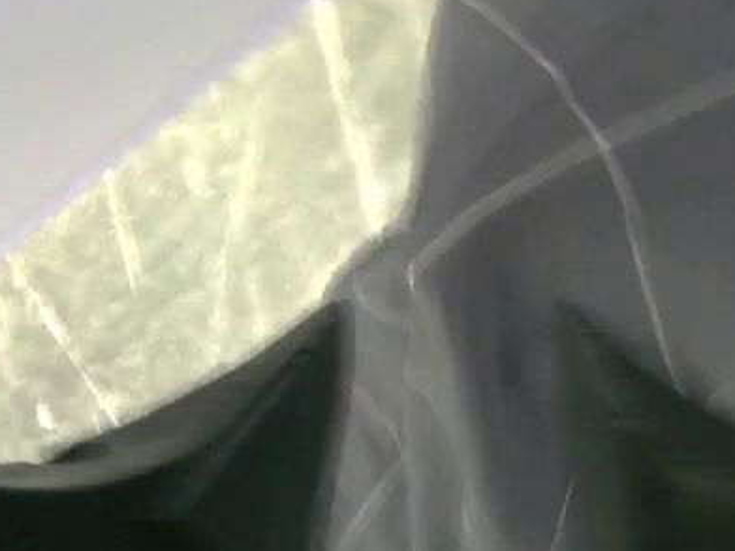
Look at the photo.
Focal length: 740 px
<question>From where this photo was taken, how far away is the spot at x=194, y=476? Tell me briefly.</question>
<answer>Maybe 8.2 cm.</answer>
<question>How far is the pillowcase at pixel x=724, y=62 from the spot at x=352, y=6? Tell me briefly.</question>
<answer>About 15.8 cm, straight-line.</answer>
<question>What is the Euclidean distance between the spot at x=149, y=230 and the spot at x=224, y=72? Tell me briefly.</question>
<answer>Straight line: 9.2 cm.</answer>
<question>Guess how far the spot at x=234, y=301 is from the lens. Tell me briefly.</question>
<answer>About 37.2 cm.</answer>
